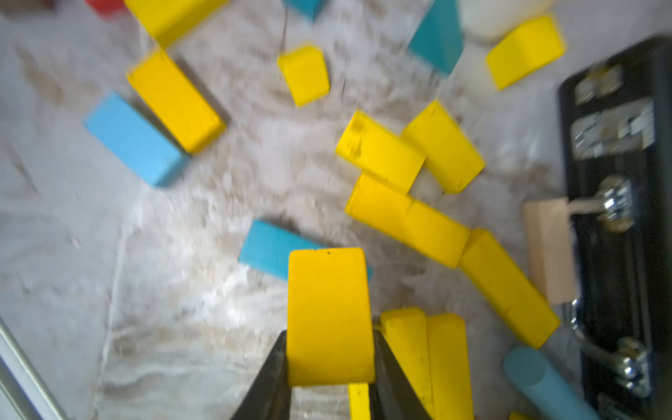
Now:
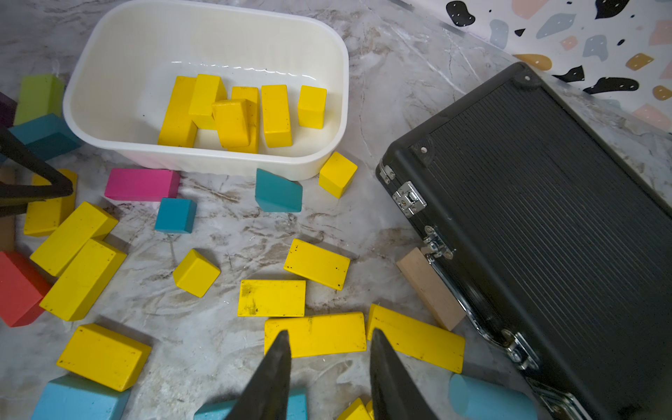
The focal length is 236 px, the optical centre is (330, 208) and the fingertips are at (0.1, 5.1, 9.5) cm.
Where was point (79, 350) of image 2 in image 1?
[155, 77]
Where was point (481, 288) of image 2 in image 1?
[626, 287]
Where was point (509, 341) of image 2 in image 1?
[624, 353]
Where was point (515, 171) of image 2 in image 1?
out of view
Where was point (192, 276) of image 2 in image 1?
[301, 72]
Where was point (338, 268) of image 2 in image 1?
[467, 166]
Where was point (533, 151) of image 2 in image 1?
out of view
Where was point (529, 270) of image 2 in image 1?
out of view
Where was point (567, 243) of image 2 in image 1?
out of view
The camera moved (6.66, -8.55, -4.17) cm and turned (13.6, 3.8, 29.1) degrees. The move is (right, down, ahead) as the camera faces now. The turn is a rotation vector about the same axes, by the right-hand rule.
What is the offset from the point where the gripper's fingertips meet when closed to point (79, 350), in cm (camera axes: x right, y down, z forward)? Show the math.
In image 1: (155, 77)
Lens distortion: small, but non-square pixels can throw off triangulation
Depth ≈ 19.4 cm
Right of the camera ≈ -20.7 cm
Down from the camera ≈ 10.9 cm
From the fingertips = (right, down, depth) - fingertips = (-20.7, 10.9, 19.4) - (0.1, 5.1, 9.5) = (-20.8, 5.8, 9.9) cm
Between the fingers? no
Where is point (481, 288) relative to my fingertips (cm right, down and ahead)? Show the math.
In image 1: (626, 287)
Lens distortion: small
Corrected for the turn = (626, 287) rotated by (-13.6, -3.8, -29.1) degrees = (611, 192)
Shift in x = 611 - 481 = 130 px
Pixels from centre = 611 - 330 = 281 px
Depth = (focal length × move right - pixels from centre × move ahead) / shift = (236 × 6.66 - 281 × (-4.17)) / 130 = (1571.76 - (-1171.77)) / 130 = 2743.53 / 130 = 21.1 cm
Right of the camera ≈ 13.5 cm
Down from the camera ≈ 6.7 cm
From the fingertips = (right, down, depth) - fingertips = (13.5, 6.7, 21.1) - (0.1, 5.1, 9.5) = (13.4, 1.6, 11.6) cm
Between the fingers? no
